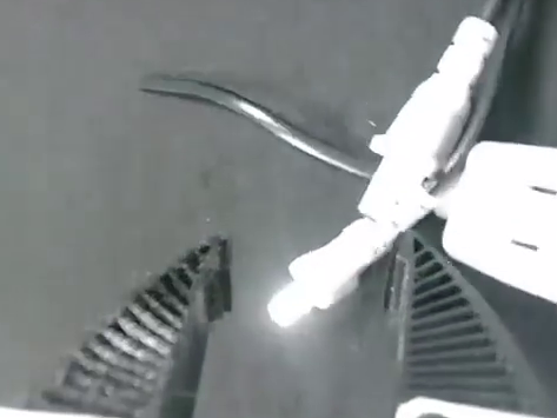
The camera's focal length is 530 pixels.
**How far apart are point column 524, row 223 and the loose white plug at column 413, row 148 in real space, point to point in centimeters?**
Looks like 3.1 centimetres.

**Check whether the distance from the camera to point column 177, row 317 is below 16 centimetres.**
Yes

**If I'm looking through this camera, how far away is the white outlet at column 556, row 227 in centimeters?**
It's 11.0 centimetres away.

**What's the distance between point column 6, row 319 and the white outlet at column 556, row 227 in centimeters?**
24.8 centimetres or so.

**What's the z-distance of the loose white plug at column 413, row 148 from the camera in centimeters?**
It's roughly 13.1 centimetres from the lens.

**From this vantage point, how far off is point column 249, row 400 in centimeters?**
It's about 17.6 centimetres away.

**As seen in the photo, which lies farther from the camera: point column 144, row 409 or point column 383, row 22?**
That would be point column 383, row 22.

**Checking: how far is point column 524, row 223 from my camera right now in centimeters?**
Roughly 11.3 centimetres from the viewpoint.

